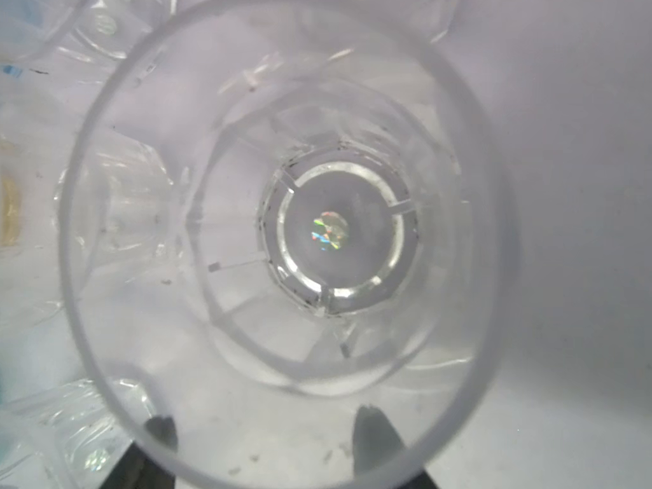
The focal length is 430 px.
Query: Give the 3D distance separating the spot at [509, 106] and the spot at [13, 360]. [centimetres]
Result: 24.1 cm
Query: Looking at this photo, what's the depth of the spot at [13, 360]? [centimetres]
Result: 19.9 cm
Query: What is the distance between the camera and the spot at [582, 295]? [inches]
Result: 5.7 in
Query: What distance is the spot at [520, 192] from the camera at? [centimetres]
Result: 14.6 cm
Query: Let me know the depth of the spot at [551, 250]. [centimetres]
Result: 14.6 cm
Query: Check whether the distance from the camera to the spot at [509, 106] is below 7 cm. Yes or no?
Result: No
